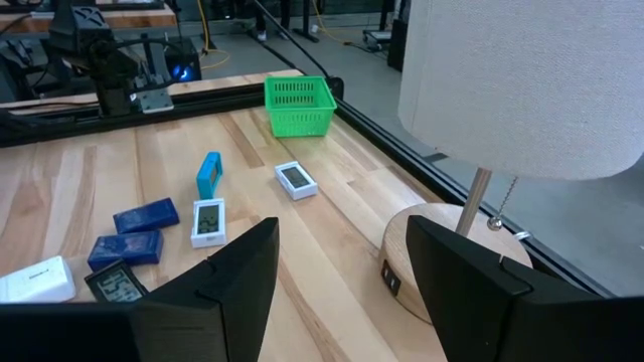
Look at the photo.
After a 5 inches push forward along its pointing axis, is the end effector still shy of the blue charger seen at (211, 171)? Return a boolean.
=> True
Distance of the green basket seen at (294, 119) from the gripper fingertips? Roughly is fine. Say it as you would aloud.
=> Seventeen inches.
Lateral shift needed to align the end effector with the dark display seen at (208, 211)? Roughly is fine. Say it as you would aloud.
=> Left by five inches.
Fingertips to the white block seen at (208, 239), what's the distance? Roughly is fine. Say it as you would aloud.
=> Eleven inches.
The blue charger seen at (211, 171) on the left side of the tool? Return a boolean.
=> True
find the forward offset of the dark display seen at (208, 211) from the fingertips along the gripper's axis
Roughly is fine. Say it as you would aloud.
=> Ten inches.
